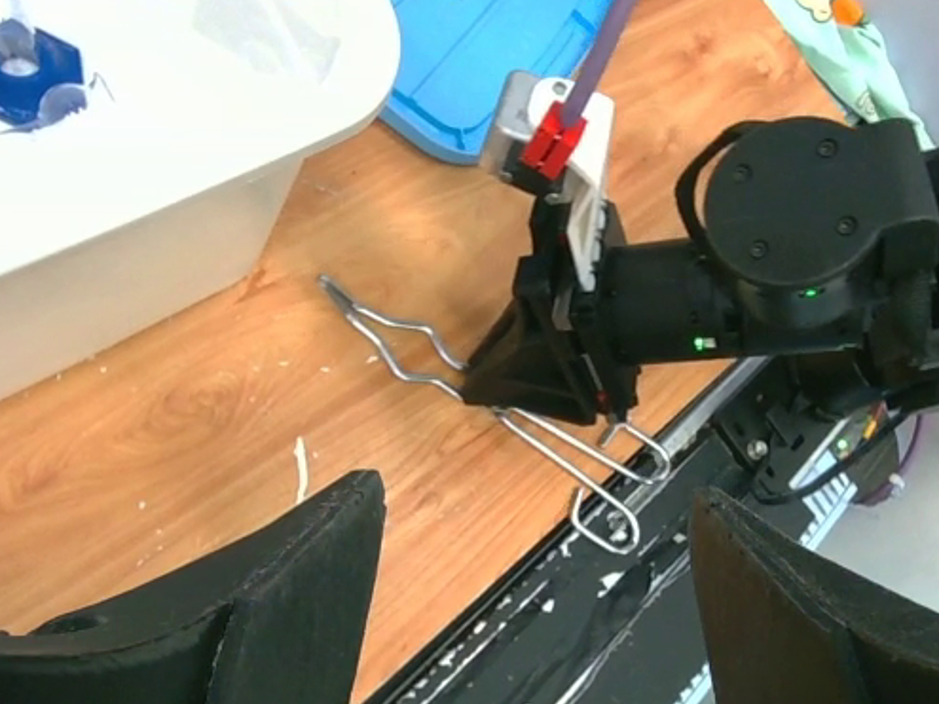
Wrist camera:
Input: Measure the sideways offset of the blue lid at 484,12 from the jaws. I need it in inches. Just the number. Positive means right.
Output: -1.7
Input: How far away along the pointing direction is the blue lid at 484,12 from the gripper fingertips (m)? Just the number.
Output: 0.426
